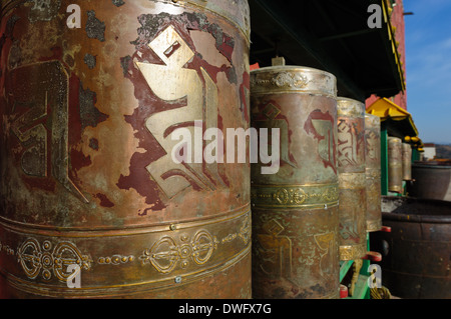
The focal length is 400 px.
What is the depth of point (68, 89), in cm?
68.3
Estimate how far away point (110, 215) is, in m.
0.686
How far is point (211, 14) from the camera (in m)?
0.761
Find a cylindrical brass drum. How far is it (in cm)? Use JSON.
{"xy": [295, 184], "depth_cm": 119.6}
